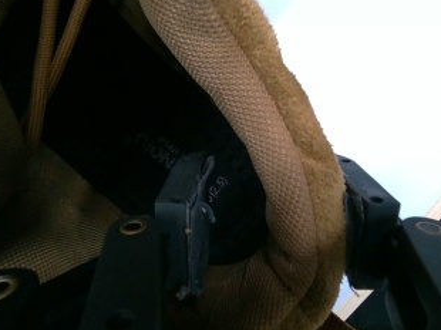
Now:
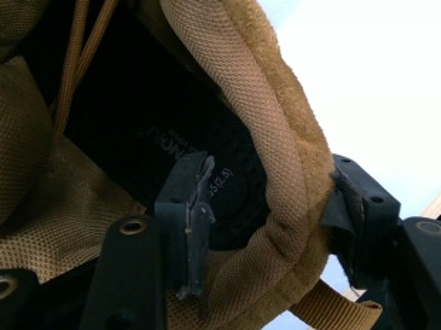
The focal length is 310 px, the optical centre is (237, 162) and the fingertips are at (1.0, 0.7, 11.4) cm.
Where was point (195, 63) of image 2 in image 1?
[182, 68]
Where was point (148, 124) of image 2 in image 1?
[136, 131]
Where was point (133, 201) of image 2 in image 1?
[121, 215]
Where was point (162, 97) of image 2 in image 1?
[150, 101]
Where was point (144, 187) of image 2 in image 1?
[134, 198]
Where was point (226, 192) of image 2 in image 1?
[222, 202]
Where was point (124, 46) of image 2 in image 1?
[107, 46]
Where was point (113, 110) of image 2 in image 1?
[96, 116]
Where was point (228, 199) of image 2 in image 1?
[224, 210]
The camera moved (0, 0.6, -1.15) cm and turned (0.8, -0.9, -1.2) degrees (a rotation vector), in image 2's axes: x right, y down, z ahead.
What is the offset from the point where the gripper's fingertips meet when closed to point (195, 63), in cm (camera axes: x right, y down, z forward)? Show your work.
Same point in image 1: (182, 68)
Lens distortion: small
Corrected for the turn = (182, 68) rotated by (-0.8, 0.9, 1.2) degrees = (189, 72)
Disparity in y = 72 - 63 = 9 px, too small to triangulate
Estimated depth ≈ 16.4 cm
Right of the camera = (x - centre x) * depth / focal length = (195 - 237) * 16.4 / 310 = -2.2 cm
Down from the camera = (y - centre y) * depth / focal length = (63 - 162) * 16.4 / 310 = -5.2 cm
From the fingertips = (right, down, depth) - fingertips = (-2.2, -5.2, 16.4) - (1.0, 0.7, 11.4) = (-3.2, -5.9, 5.0) cm
Is that point where the fingertips would close? no
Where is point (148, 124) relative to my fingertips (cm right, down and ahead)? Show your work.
Same point in image 1: (136, 131)
Lens distortion: small
Corrected for the turn = (136, 131) rotated by (-0.8, 0.9, 1.2) degrees = (142, 133)
Disparity in y = 133 - 124 = 9 px, too small to triangulate
Estimated depth ≈ 16.7 cm
Right of the camera = (x - centre x) * depth / focal length = (148 - 237) * 16.7 / 310 = -4.8 cm
Down from the camera = (y - centre y) * depth / focal length = (124 - 162) * 16.7 / 310 = -2.0 cm
From the fingertips = (right, down, depth) - fingertips = (-4.8, -2.0, 16.7) - (1.0, 0.7, 11.4) = (-5.8, -2.7, 5.3) cm
Is that point where the fingertips would close? no
